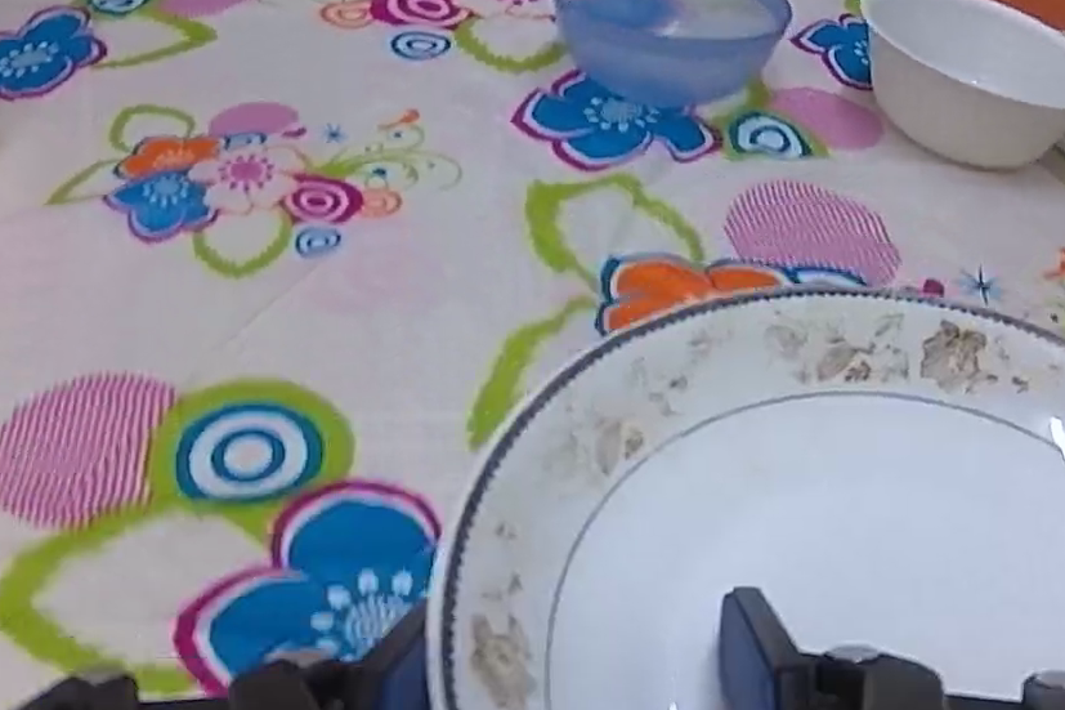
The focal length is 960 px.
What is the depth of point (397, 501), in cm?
23.3
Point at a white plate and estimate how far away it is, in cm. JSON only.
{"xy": [963, 492], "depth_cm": 19.0}
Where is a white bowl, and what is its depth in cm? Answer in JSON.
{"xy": [956, 108], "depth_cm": 36.4}
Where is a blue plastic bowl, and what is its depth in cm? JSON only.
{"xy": [706, 50], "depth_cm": 34.9}
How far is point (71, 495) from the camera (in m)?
0.215
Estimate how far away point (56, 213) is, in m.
0.289
